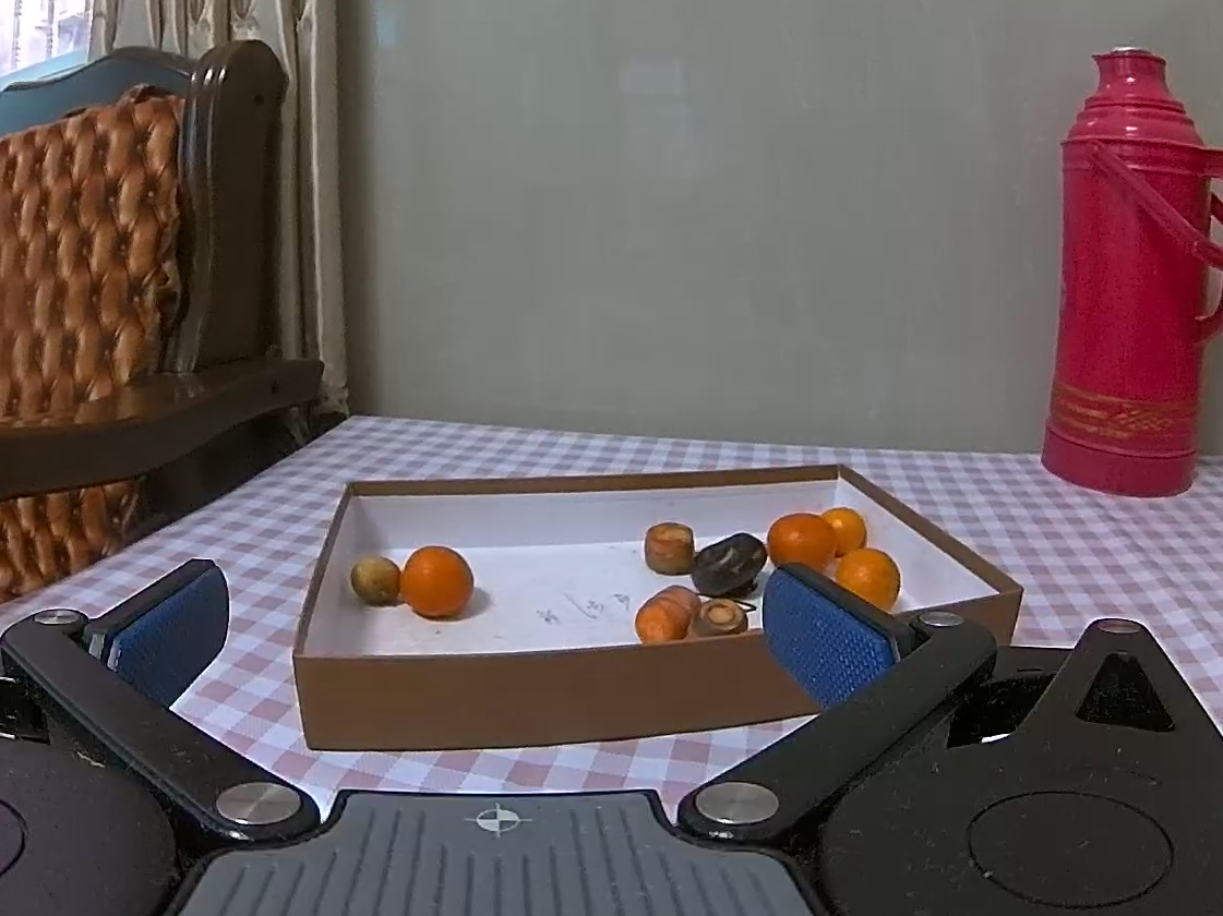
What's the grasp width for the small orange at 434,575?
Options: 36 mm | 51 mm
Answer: 36 mm
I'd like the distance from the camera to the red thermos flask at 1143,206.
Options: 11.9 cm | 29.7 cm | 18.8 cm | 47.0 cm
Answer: 47.0 cm
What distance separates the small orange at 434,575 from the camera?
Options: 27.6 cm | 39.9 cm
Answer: 39.9 cm
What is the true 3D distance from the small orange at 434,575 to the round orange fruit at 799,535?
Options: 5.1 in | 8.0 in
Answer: 8.0 in
